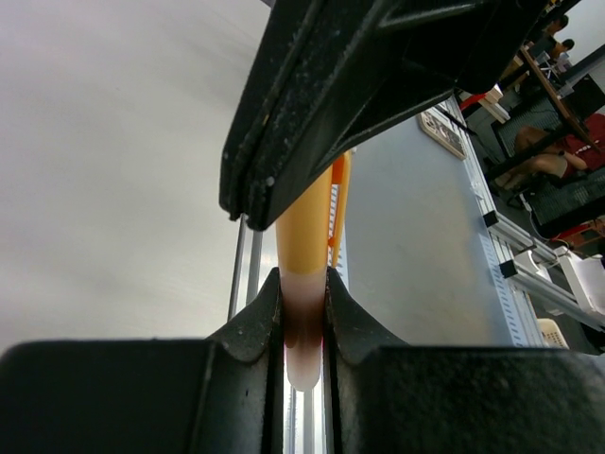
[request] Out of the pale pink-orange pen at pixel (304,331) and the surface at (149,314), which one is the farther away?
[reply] the surface at (149,314)
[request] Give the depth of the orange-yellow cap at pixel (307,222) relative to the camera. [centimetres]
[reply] 9.2 centimetres
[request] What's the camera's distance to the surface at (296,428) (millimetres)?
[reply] 285 millimetres
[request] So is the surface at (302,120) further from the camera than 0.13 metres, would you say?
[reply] no
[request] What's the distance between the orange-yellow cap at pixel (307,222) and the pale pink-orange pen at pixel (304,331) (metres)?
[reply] 0.045 metres
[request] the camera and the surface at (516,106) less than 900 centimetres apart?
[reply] yes
